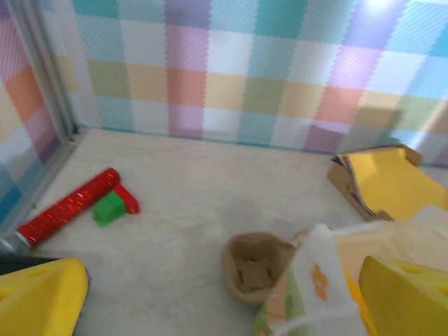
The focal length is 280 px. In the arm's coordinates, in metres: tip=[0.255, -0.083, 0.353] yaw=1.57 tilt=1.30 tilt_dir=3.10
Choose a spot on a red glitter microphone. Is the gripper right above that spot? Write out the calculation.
Red glitter microphone: at (35, 231)
Going straight down, the gripper lands: below the image
Gap right in the image ≈ -0.254 m
Gap up in the image ≈ 0.209 m
Image right, in the arm's axes = (cos(yaw), sin(yaw)) = (cos(1.57), sin(1.57)) = (0.001, 1.000)
Image up, in the arm's axes = (-sin(yaw), cos(yaw)) = (-1.000, 0.001)
Move = gap right × image right + gap up × image up = -0.254 × (0.001, 1.000) + 0.209 × (-1.000, 0.001) = (-0.209, -0.254) m
New position = tip + move = (0.255, -0.083) + (-0.209, -0.254) = (0.046, -0.337) m
Length of the move = √((-0.209)² + (-0.254)²) = 0.329 m
Lined up (within 0.02 m)? 0.329 ≥ 0.02, so no
